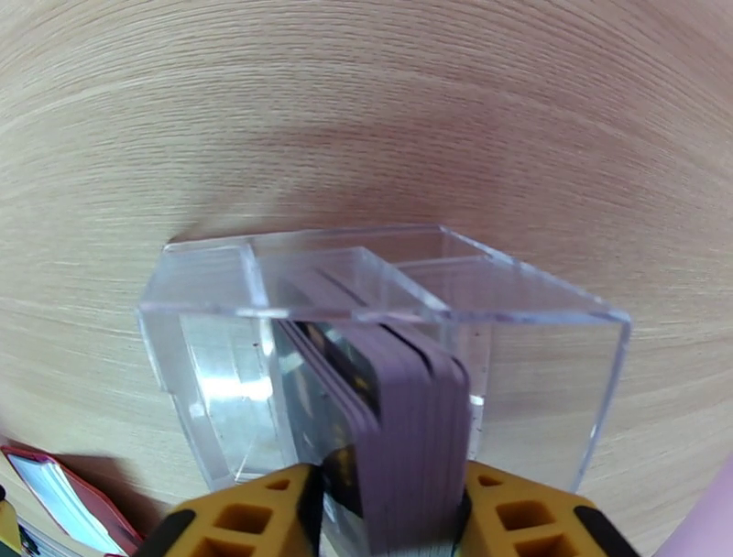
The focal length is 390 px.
The distance from the camera to the point at (680, 370) is 14.4 cm.
The credit cards near (407, 394) and the point at (335, 404) are 1.4 cm apart.
From the viewpoint of this photo, the credit cards near (407, 394) is 5.8 cm away.
Between the point at (351, 447) and the point at (618, 27), the one lying at greater depth is the point at (618, 27).
Comparing the point at (335, 404) and the point at (331, 204), the smaller distance from the camera belongs to the point at (335, 404).
The z-distance from the camera to the point at (660, 259) is 12.3 cm.
Along the camera's viewing axis, the point at (184, 359) is 12.6 cm out.
